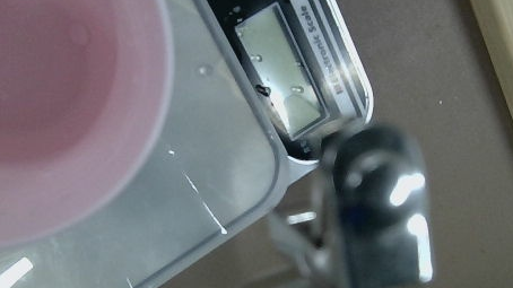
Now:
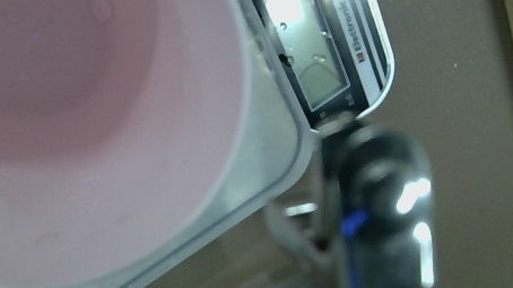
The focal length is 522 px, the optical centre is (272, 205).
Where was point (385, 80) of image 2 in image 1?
[365, 111]
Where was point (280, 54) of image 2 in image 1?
[257, 85]
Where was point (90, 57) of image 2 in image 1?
[68, 78]
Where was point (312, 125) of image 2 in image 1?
[290, 153]
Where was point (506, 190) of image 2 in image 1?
[509, 229]
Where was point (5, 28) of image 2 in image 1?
out of view
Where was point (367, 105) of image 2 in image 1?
hidden
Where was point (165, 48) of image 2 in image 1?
[122, 54]
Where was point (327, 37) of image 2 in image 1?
[302, 69]
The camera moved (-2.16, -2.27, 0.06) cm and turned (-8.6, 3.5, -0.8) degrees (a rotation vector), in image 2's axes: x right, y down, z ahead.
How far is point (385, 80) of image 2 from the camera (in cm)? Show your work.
In image 1: (365, 111)
Lens distortion: small
Corrected for the turn = (365, 111) rotated by (8.6, -3.5, 0.8) degrees = (337, 30)
Shift in y = 30 - 80 = -50 px
Pixels from centre = 30 - 205 = -175 px
Depth = (focal length * move down - pixels from centre * move ahead) / shift = (522 * (-2.27) - (-175) * 0.06) / (-50) = (-1184.94 - (-10.5)) / (-50) = -1174.44 / (-50) = 23.5 cm
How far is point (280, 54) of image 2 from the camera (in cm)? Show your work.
In image 1: (257, 85)
Lens distortion: small
Corrected for the turn = (257, 85) rotated by (8.6, -3.5, 0.8) degrees = (226, -2)
Shift in y = -2 - 54 = -56 px
Pixels from centre = -2 - 205 = -207 px
Depth = (focal length * move down - pixels from centre * move ahead) / shift = (522 * (-2.27) - (-207) * 0.06) / (-56) = (-1184.94 - (-12.42)) / (-56) = -1172.52 / (-56) = 20.9 cm
